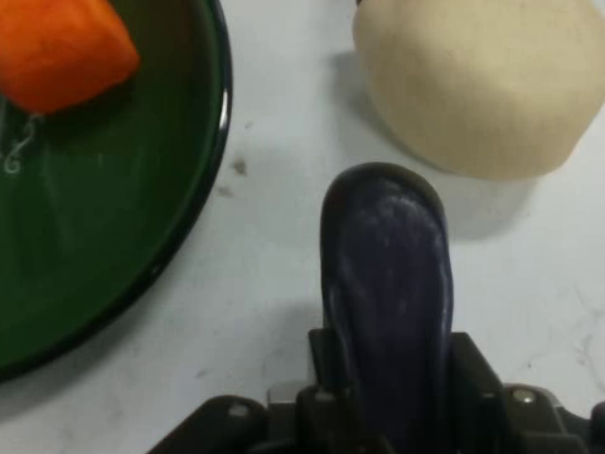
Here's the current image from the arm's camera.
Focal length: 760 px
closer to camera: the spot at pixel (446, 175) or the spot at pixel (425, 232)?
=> The spot at pixel (425, 232)
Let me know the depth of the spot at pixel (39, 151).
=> 29.9 centimeters
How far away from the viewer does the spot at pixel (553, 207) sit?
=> 29.6 centimeters
